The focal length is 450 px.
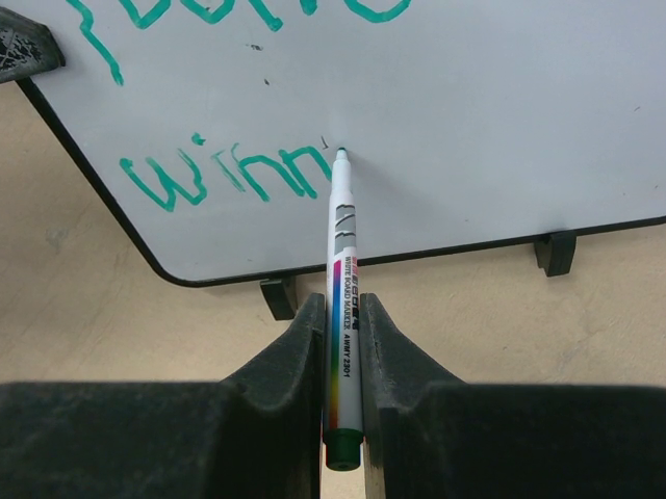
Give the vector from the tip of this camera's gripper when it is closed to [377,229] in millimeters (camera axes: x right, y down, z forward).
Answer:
(19, -28, 78)

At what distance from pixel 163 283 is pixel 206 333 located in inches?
1.70

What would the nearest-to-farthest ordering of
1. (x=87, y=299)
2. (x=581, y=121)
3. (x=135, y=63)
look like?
(x=135, y=63) → (x=581, y=121) → (x=87, y=299)

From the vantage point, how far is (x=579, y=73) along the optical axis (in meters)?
0.174

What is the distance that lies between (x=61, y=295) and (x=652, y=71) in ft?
1.138

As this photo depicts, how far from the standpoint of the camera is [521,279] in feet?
0.883

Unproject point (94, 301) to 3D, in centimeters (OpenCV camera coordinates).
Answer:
(-15.6, 3.4, 29.9)

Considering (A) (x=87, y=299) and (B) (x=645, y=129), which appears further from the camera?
(A) (x=87, y=299)

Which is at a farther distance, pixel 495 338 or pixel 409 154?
pixel 495 338

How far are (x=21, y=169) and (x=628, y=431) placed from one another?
0.374m

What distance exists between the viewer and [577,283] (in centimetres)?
26.5

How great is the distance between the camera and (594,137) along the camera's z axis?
196 millimetres

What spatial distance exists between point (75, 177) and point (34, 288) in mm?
79

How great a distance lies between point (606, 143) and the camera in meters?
0.199

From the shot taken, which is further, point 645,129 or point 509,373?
point 509,373

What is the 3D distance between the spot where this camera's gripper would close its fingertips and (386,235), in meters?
0.089

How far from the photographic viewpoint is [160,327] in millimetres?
292

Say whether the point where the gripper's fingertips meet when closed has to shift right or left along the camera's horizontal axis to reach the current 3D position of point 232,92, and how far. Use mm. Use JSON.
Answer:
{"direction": "left", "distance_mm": 41}

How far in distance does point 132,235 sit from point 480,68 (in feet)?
0.570

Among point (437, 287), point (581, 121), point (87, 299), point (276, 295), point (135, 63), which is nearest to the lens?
point (135, 63)

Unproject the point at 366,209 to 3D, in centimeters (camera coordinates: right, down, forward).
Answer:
(1.6, -1.9, 21.8)

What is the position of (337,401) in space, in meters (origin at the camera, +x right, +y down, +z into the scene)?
(0.001, 0.037, 0.108)

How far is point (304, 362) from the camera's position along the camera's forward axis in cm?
8.8

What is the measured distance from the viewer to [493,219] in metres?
0.228

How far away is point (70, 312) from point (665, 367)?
37.1 centimetres

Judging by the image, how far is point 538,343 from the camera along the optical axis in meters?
0.264

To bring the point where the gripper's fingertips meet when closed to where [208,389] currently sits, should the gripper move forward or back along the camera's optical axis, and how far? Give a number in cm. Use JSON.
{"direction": "back", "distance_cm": 11.4}
